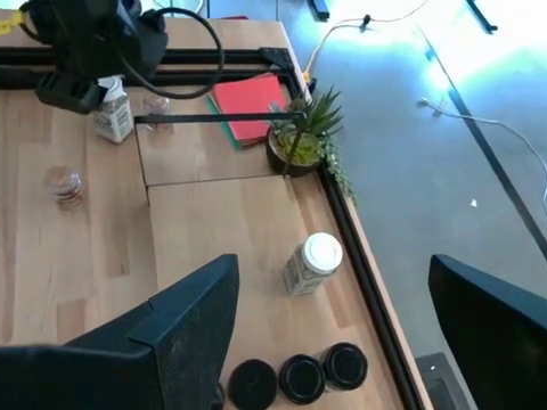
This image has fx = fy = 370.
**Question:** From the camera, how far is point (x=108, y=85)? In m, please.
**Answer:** about 0.516 m

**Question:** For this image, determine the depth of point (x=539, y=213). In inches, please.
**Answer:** about 71.5 in

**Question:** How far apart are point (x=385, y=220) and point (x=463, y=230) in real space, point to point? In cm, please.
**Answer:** about 39.6 cm

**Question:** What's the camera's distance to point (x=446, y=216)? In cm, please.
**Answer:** about 168.9 cm

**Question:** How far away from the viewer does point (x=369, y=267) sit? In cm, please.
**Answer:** about 56.2 cm

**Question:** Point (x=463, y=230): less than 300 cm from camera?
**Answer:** yes

